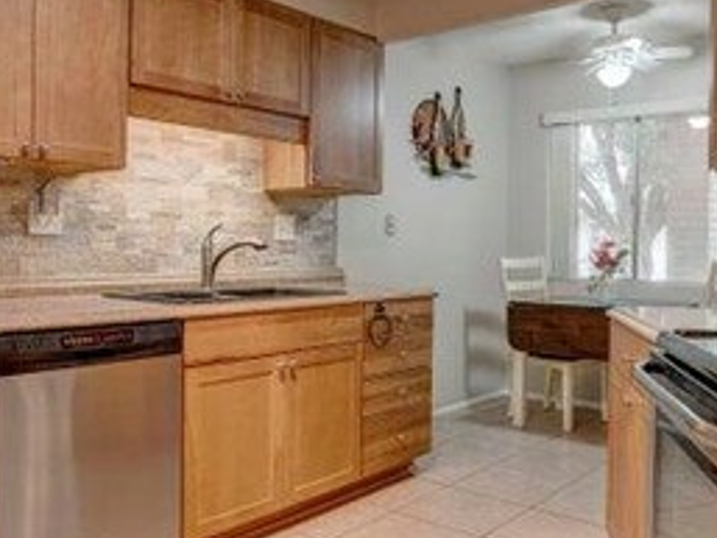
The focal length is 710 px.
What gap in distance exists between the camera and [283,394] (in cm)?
276

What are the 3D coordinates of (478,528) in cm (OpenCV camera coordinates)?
(47, 103, 283)

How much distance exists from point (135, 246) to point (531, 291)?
284 cm

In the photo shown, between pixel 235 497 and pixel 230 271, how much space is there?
111cm

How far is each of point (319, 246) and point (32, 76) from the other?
1.80 metres

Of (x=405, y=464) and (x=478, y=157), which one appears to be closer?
(x=405, y=464)

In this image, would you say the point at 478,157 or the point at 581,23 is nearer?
the point at 581,23

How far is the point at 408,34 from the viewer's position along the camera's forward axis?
367 centimetres

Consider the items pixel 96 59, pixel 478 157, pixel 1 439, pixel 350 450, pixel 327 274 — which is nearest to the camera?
pixel 1 439

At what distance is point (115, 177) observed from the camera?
2852 mm

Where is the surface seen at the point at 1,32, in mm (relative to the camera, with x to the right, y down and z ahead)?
(-1127, -749, 2212)

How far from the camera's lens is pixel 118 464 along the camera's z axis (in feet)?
7.25

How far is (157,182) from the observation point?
300cm

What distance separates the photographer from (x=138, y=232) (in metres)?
2.94

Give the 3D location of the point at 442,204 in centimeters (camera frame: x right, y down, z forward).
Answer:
(55, -43, 468)

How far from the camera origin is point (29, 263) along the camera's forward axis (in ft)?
8.47

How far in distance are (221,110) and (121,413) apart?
4.36ft

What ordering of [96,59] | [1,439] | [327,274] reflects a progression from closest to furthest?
[1,439], [96,59], [327,274]

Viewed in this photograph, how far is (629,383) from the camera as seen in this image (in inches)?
87.3

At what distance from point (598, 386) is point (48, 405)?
150 inches

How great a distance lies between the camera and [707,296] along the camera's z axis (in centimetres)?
424

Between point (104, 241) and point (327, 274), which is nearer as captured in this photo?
point (104, 241)

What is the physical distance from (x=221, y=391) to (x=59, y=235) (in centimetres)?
86
